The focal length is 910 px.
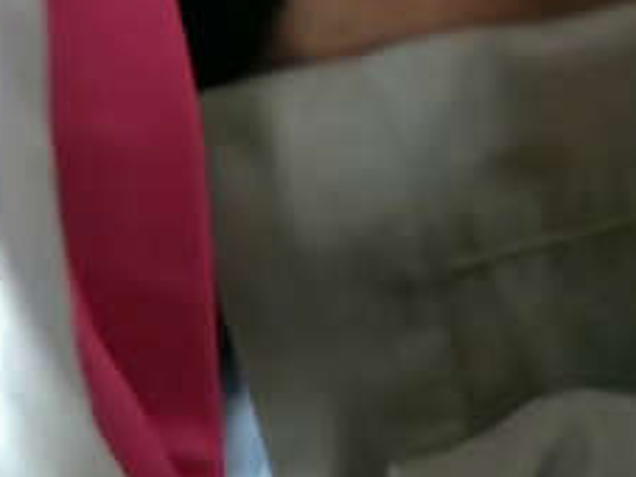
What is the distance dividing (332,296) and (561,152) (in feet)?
0.176

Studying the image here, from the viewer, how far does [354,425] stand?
0.557ft

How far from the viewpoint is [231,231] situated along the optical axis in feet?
0.573

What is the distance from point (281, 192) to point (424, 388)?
0.046 m

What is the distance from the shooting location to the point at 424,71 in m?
0.180

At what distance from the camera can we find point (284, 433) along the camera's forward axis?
0.557ft

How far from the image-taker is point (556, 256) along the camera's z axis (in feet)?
0.575

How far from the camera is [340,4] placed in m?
0.183

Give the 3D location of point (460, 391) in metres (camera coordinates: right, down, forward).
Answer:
(0.028, 0.029, 0.172)

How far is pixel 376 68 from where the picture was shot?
18.1 cm

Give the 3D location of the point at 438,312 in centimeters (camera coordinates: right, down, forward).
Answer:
(2.4, 1.4, 17.5)

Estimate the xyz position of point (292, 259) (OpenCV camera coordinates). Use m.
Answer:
(-0.004, 0.004, 0.175)

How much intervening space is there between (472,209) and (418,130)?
0.061 feet

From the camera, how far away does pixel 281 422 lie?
17.0cm

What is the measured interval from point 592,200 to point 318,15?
0.213 feet

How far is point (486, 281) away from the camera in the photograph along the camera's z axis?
0.176m
